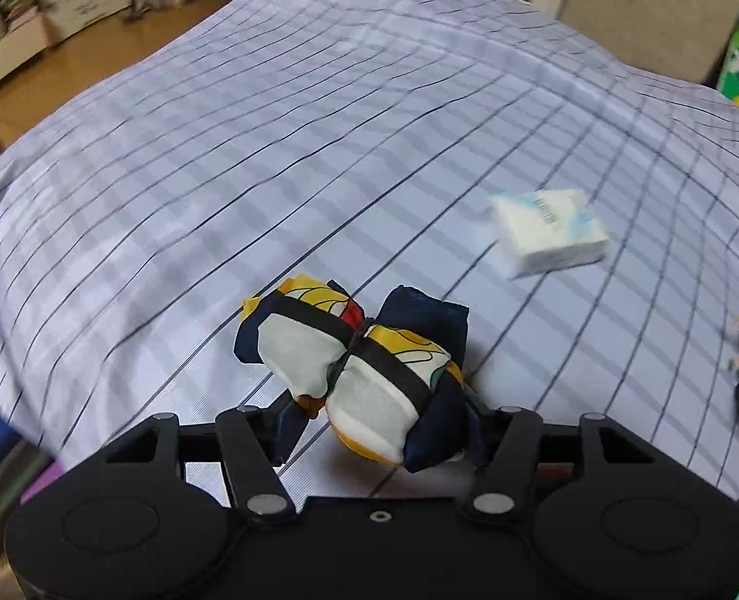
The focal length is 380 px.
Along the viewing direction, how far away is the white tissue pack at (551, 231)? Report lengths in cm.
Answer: around 21 cm
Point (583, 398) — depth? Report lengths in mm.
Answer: around 187 mm
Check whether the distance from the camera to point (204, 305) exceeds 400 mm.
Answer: no
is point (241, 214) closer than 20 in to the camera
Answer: yes
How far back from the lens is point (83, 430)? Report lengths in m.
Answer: around 0.17 m
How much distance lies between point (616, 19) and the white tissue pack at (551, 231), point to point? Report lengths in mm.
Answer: around 696 mm
